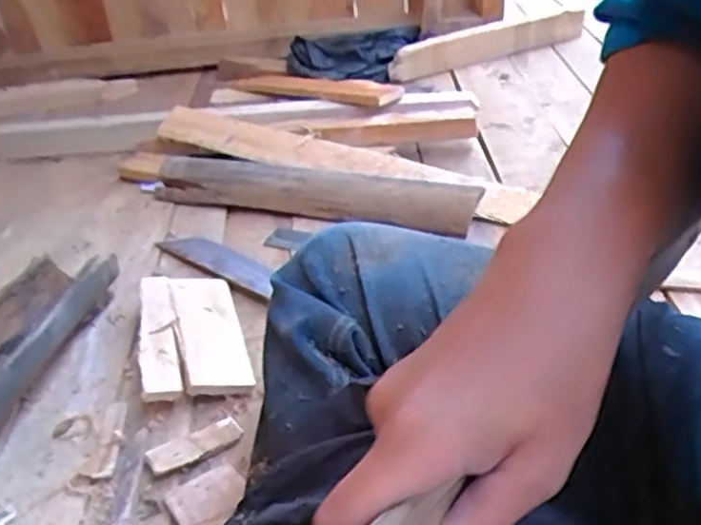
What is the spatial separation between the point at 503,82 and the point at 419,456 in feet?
3.504

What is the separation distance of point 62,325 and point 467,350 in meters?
0.548

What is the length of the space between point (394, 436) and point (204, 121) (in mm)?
929

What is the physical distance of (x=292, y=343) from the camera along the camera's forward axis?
451mm

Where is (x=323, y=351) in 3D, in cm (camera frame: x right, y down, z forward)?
(-1.7, 5.5, 43.9)

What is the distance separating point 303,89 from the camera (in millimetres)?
1149

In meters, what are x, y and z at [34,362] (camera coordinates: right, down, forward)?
(-0.285, 0.091, 0.644)

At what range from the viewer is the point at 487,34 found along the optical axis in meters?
1.319

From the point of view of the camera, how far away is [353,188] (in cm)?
89.8

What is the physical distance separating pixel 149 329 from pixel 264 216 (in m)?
0.284

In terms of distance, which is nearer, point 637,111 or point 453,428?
point 453,428

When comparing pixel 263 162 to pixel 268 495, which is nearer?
pixel 268 495

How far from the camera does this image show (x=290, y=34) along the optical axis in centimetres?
141.7

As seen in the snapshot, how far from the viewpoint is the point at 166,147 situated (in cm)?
105.6

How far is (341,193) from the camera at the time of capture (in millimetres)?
891

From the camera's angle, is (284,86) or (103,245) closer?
(103,245)

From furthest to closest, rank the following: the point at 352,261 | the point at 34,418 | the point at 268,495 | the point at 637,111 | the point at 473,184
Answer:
the point at 473,184
the point at 34,418
the point at 352,261
the point at 268,495
the point at 637,111

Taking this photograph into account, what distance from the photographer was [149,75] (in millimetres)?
1466

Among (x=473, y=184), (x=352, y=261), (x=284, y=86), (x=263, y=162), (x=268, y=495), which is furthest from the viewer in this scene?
(x=284, y=86)

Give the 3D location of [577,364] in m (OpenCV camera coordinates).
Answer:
(0.077, 0.035, 0.237)

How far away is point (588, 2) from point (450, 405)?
175.7 centimetres

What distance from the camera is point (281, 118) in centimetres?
105.4

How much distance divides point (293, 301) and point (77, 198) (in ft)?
2.227
